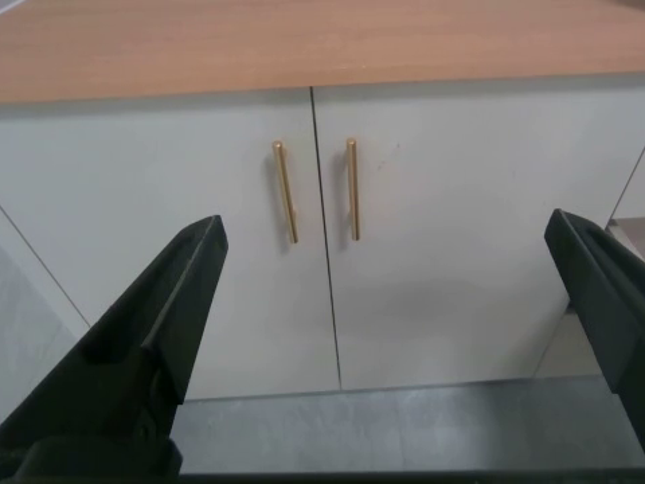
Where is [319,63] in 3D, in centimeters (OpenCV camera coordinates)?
(-0.3, -17.2, 42.3)

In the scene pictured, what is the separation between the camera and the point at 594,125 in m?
0.473

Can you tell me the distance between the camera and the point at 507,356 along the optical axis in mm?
817

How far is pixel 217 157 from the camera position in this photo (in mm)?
492

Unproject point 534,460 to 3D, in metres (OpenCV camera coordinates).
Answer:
(0.428, 0.443, 0.841)

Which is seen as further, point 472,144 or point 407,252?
point 407,252

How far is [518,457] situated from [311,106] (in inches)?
32.07

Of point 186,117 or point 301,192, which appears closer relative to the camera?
point 186,117

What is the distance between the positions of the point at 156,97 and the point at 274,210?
181 millimetres

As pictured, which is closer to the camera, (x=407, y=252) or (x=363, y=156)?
(x=363, y=156)

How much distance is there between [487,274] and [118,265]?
1.726ft

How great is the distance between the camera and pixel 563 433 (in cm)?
87.1

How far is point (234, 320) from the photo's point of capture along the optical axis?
0.704 meters

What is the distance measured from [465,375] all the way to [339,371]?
0.260 m

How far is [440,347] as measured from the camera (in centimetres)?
78.2

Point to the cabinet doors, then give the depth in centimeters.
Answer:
[337, 269], 62.6 centimeters

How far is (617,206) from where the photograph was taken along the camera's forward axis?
1.839 ft

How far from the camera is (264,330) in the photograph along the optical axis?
0.724 meters
